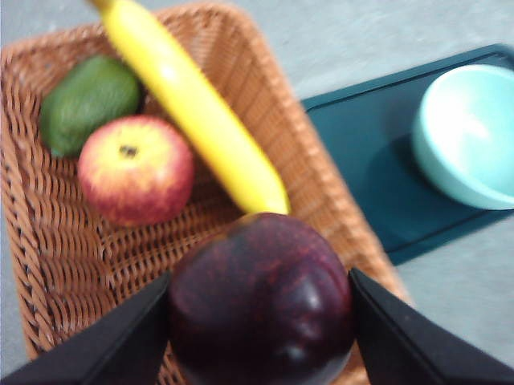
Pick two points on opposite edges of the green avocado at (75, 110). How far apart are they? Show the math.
Actual size ≈ 7.7 cm
Edges: (41, 136), (131, 70)
Size in pixels = √((131 - 41)² + (136 - 70)²) = 112 px
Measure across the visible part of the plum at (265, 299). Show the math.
Actual size ≈ 5.1 cm
Edges: (169, 299), (351, 299)
Size in pixels = 351 - 169 = 182 px
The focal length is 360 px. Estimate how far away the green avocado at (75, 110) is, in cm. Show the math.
Distance = focal length · actual size / size in pixels = 360 · 7.7 / 112 = 24.8 cm
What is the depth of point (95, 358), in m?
0.07
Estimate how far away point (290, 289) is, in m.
0.09
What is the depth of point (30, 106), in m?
0.26
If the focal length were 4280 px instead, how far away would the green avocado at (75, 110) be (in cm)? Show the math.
Distance = focal length · actual size / size in pixels = 4280 · 7.7 / 112 = 294.2 cm
